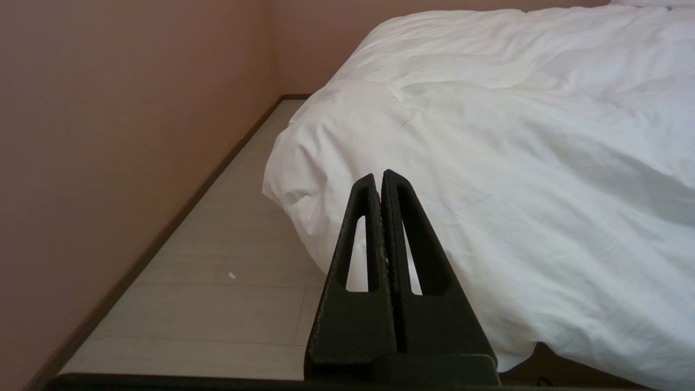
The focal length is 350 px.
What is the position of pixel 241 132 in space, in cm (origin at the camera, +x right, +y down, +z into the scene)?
(-57.3, -36.5, 188.9)

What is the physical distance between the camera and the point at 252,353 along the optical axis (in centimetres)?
90.8

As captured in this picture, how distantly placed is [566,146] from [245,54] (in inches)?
72.99

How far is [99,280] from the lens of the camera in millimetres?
1040

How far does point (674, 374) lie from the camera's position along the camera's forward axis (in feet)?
1.287

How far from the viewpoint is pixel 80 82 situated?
3.231ft

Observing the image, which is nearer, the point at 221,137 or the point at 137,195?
the point at 137,195

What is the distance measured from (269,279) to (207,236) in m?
0.313

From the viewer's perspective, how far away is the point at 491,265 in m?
0.367

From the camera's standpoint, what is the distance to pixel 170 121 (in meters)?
1.340

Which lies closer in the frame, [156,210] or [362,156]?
[362,156]

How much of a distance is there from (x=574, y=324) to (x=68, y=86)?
1235 mm

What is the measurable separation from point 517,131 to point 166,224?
1.271 meters

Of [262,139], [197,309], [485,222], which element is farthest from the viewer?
[262,139]

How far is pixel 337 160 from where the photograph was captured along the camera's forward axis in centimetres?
47.3

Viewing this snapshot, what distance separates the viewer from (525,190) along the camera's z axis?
1.337 ft

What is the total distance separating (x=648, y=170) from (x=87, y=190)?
1.251 m

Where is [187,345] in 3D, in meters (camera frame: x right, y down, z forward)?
(-0.432, 0.387, 0.938)

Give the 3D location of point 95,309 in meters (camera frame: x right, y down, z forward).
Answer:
(-0.739, 0.320, 1.020)

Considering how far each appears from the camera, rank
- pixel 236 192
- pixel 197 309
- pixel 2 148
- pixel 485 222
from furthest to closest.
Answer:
pixel 236 192 → pixel 197 309 → pixel 2 148 → pixel 485 222

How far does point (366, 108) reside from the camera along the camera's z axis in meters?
0.532

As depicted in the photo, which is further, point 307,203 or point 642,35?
point 642,35

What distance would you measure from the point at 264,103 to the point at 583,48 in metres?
1.767
